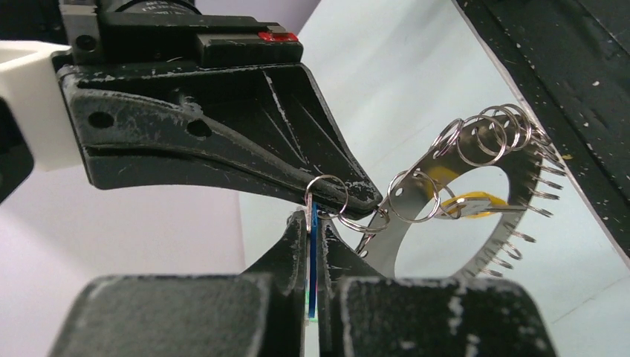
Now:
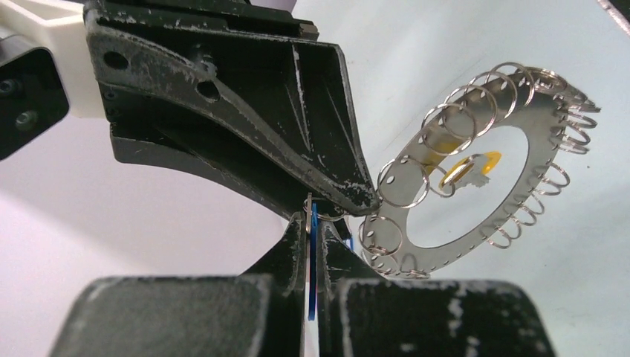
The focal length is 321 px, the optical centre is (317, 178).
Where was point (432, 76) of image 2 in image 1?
[391, 134]
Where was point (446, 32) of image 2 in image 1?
[405, 99]
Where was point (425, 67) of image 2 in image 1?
[386, 125]
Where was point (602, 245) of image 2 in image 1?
hidden
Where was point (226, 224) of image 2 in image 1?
[187, 246]
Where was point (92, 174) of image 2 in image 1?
[61, 179]
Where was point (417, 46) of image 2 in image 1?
[381, 107]
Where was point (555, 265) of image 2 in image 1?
hidden
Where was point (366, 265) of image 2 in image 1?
on the gripper
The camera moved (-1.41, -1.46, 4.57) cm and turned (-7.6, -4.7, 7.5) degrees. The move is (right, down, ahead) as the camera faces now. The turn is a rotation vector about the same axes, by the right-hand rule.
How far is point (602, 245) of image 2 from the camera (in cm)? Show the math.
Same point in image 1: hidden, so can't triangulate
Estimated depth: about 27.4 cm
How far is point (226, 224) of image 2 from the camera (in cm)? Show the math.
Same point in image 1: (187, 246)
Lens distortion: small
Corrected for the turn = (187, 246) rotated by (7.6, 4.7, -7.5) degrees = (226, 215)
Parallax in y = 215 - 224 = -9 px, too small to triangulate
Estimated depth: about 76.9 cm
